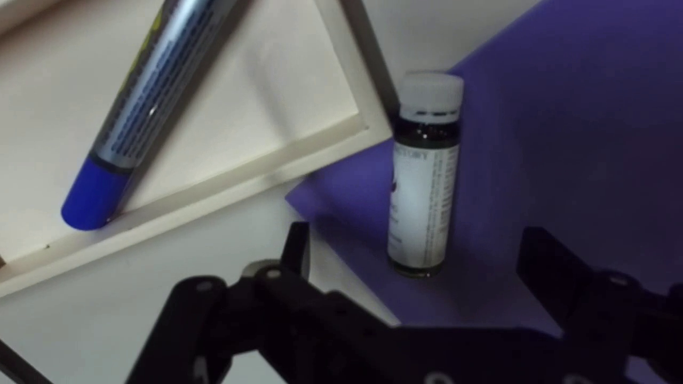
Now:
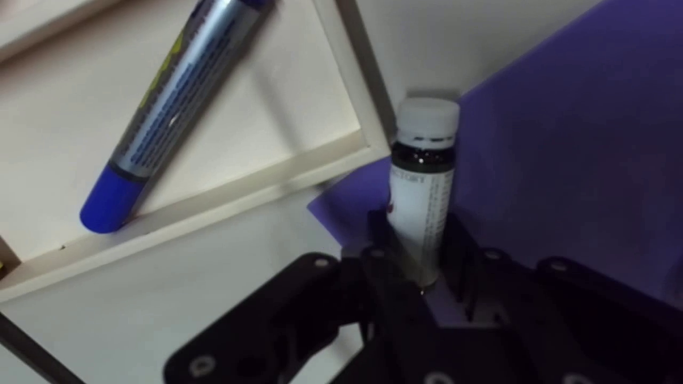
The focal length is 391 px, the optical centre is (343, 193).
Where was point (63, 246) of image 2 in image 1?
[47, 245]
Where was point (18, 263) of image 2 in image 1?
[3, 264]
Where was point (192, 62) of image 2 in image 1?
[172, 39]
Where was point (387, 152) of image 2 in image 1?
[389, 134]
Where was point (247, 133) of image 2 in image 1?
[237, 120]
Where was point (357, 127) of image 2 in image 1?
[355, 111]
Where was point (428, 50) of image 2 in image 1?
[431, 22]
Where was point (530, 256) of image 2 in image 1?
hidden
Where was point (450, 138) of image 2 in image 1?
[454, 113]
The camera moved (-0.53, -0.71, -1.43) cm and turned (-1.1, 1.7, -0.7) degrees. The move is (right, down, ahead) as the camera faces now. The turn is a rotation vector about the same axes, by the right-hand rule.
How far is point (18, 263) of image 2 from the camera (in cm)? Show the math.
In image 1: (3, 264)
Lens distortion: small
Corrected for the turn = (3, 264) rotated by (1.1, -1.7, 0.7) degrees = (-18, 254)
Shift in x = -18 - 18 = -36 px
Pixels from centre = -18 - 343 = -361 px
Depth = (focal length · move right - pixels from centre · move ahead) / shift = (391 · (-0.53) - (-361) · (-1.43)) / (-36) = (-207.23 - 516.23) / (-36) = -723.46 / (-36) = 20.1 cm
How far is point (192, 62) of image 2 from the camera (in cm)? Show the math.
In image 1: (172, 39)
Lens distortion: small
Corrected for the turn = (172, 39) rotated by (1.1, -1.7, 0.7) degrees = (159, 26)
Shift in y = 26 - 62 = -36 px
Pixels from centre = 26 - 193 = -167 px
Depth = (focal length · move down - pixels from centre · move ahead) / shift = (391 · (-0.71) - (-167) · (-1.43)) / (-36) = (-277.61 - 238.81) / (-36) = -516.42 / (-36) = 14.3 cm
